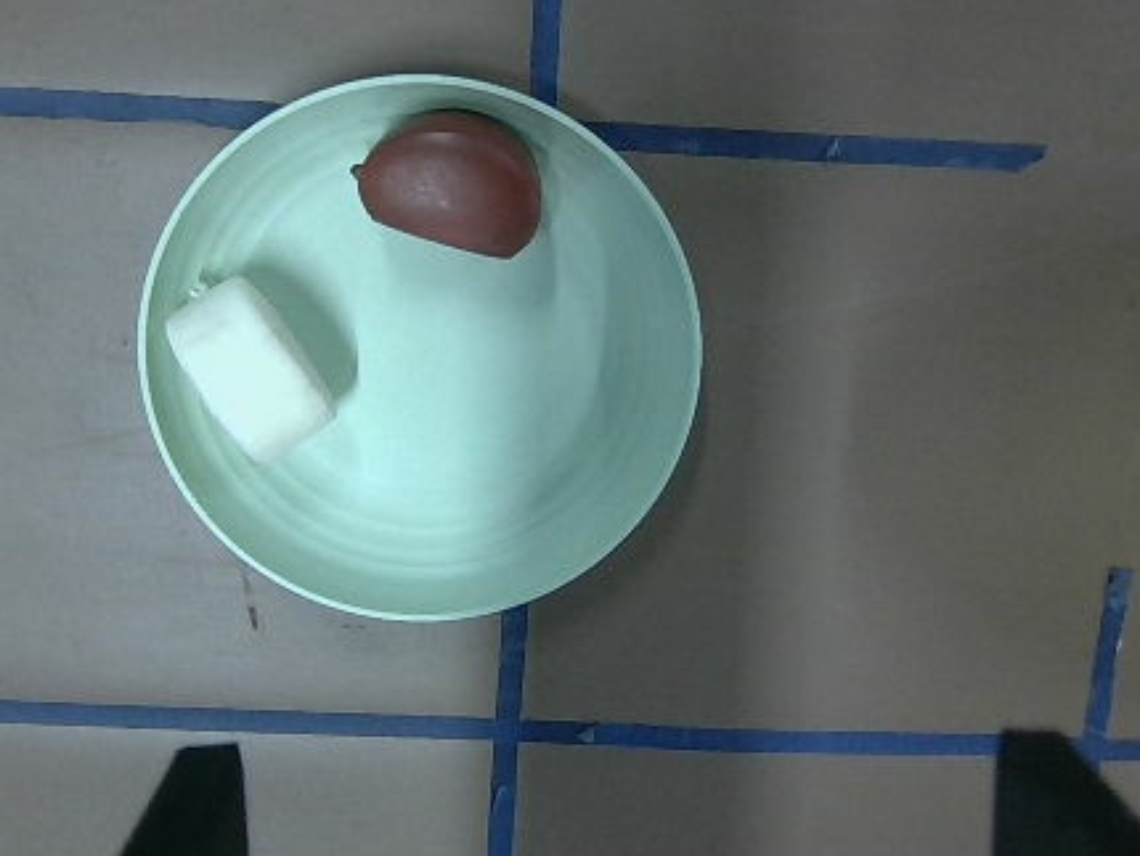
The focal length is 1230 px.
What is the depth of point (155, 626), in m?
0.483
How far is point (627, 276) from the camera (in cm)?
44.7
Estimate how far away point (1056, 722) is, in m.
0.501
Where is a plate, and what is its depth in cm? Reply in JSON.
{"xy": [518, 393], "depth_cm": 46.4}
